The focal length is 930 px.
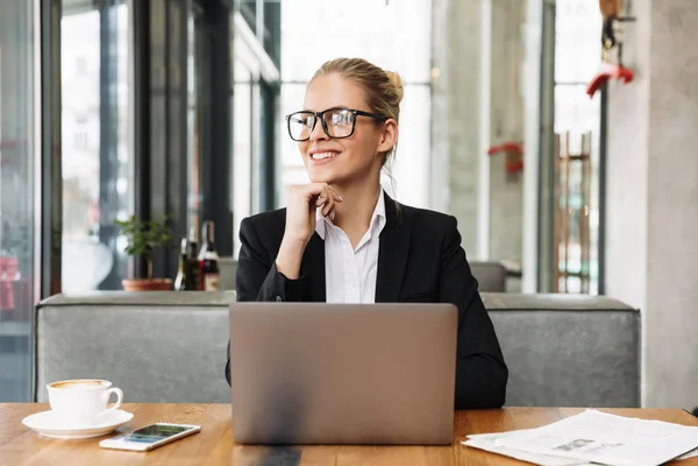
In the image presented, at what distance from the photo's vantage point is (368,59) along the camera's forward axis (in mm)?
2010

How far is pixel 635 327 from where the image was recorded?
7.09ft

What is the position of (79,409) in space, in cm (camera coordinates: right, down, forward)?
(-38, 25, 130)

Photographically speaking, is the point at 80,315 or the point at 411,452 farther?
the point at 80,315

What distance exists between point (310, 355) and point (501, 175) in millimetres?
5620

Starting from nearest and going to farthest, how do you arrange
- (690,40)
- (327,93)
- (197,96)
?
1. (327,93)
2. (690,40)
3. (197,96)

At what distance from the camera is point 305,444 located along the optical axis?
4.01 feet

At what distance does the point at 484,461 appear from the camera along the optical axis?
1168 mm

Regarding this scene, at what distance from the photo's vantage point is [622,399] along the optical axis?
2.17 m

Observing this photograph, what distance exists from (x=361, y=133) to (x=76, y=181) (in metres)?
2.02

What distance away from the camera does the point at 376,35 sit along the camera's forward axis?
6.80 metres

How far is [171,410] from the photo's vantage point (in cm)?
148

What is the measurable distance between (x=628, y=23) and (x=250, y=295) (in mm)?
2857

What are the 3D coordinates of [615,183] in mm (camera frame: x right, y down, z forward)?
(1227, -227, 4266)

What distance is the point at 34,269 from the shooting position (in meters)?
3.07

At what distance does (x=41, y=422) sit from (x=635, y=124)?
3199 mm

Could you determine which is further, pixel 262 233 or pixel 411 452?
pixel 262 233

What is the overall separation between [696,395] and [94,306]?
8.42 feet

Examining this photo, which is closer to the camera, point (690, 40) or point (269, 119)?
point (690, 40)

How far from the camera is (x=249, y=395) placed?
1203 millimetres

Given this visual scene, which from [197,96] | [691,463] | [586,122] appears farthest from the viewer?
[197,96]

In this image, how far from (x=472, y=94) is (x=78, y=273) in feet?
12.4

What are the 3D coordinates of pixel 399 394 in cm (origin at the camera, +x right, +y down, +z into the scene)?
(7, 21, 119)
